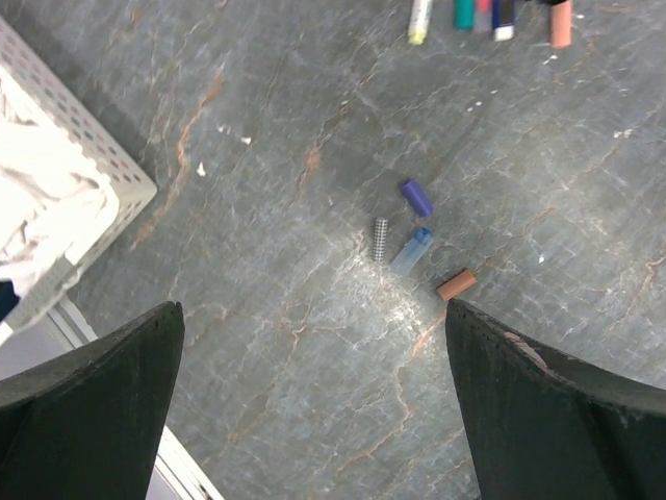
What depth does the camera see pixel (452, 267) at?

15 inches

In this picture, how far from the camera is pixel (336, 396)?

16 inches

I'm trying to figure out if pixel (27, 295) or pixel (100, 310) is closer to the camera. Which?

pixel (27, 295)

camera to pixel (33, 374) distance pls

3 inches

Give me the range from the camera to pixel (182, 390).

17 inches

